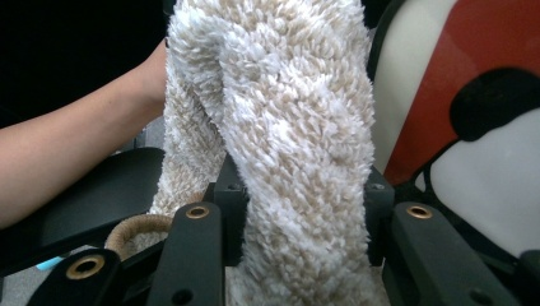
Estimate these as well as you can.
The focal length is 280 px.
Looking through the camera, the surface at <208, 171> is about 12.9 cm away.
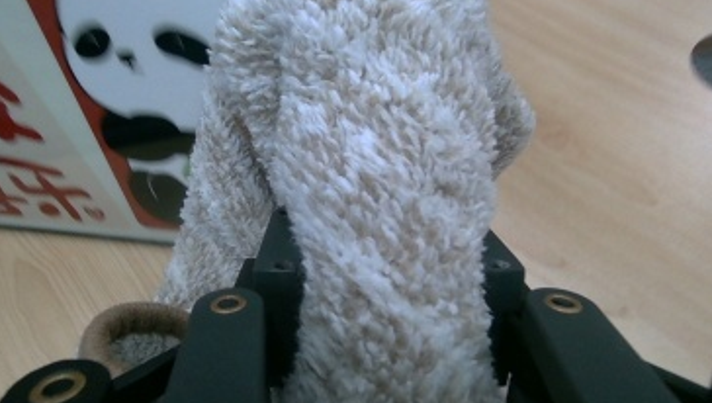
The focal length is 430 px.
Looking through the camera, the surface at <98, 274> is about 24.7 cm away.
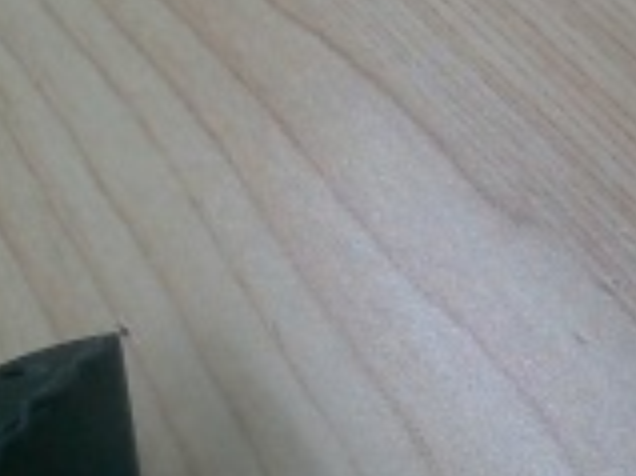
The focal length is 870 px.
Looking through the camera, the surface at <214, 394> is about 10.5 cm away.
